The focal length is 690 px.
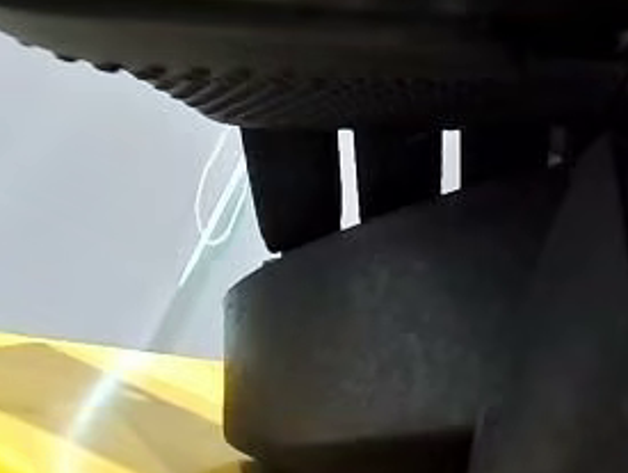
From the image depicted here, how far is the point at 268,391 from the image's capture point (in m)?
0.108

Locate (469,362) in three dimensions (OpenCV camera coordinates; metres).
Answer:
(0.019, 0.015, 0.081)

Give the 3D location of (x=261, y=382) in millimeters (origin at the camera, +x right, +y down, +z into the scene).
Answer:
(-8, 22, 109)

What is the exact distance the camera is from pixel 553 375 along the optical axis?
0.066 m

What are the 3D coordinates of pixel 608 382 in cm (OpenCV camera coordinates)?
(2.7, 1.4, 6.1)

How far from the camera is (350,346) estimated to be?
0.315ft

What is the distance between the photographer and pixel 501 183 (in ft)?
0.267

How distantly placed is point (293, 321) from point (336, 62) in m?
0.048

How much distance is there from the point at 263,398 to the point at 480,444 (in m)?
0.040

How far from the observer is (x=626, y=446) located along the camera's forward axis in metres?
0.061

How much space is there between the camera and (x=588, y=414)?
0.063m

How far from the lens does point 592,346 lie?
62 millimetres

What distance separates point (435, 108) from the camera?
0.257 feet

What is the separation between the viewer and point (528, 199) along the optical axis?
0.078 metres
